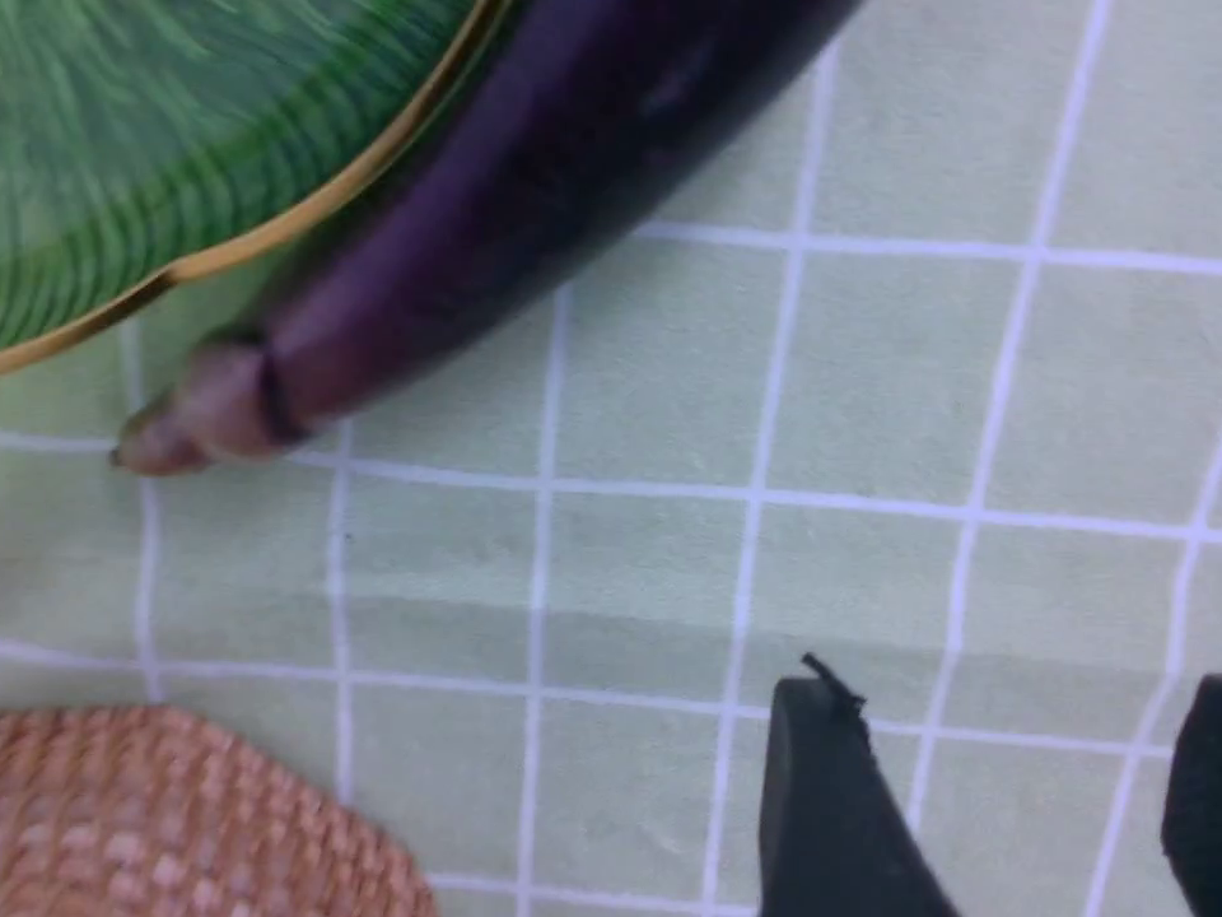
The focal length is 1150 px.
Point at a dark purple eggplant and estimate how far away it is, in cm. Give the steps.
Location: (504, 191)
Endpoints: (417, 152), (542, 292)
Size in the image = sqrt((542 - 417)**2 + (292 - 152)**2) = 188 px
True size ~ 2.9 cm
Distance = focal length * true size / size in the image = 1150 * 2.9 / 188 = 17.7 cm
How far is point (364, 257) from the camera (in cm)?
17.9
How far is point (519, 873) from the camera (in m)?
0.247
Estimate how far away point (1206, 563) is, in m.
0.217
